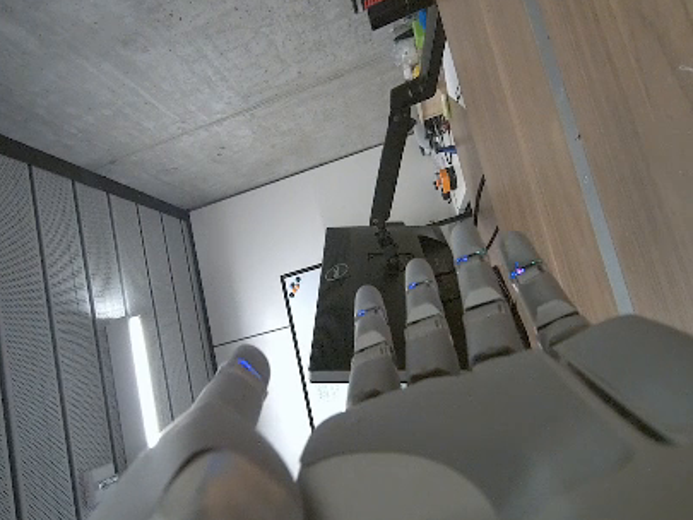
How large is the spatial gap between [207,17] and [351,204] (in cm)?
164.2

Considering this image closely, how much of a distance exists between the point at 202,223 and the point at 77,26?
5.605 ft

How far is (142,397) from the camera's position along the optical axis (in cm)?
185.6

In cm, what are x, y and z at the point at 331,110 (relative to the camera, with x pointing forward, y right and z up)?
(210.2, -8.8, 74.6)

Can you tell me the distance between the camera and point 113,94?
147.8 centimetres

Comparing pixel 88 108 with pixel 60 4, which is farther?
pixel 88 108

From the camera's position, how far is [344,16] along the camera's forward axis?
1467mm

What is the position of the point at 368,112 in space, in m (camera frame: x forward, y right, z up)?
(2.252, 0.125, 0.788)

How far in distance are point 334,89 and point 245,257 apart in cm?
132.9

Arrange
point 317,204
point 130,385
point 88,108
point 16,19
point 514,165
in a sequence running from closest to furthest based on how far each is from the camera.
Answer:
1. point 514,165
2. point 16,19
3. point 88,108
4. point 130,385
5. point 317,204

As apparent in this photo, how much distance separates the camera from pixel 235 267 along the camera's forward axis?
276.3 cm

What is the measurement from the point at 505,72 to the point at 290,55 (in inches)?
55.74

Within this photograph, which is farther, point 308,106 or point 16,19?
point 308,106

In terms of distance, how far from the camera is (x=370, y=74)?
6.171 feet

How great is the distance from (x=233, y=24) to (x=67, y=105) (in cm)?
72.1

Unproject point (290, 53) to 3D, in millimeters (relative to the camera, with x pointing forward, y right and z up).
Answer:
(1573, -233, 769)

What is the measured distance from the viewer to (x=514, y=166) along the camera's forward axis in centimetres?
40.2

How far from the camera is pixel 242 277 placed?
2755mm

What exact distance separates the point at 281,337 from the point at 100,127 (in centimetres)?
159.4

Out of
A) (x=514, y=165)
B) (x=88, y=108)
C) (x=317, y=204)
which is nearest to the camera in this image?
(x=514, y=165)

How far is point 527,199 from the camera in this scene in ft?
1.27

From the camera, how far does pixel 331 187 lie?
9.226 feet
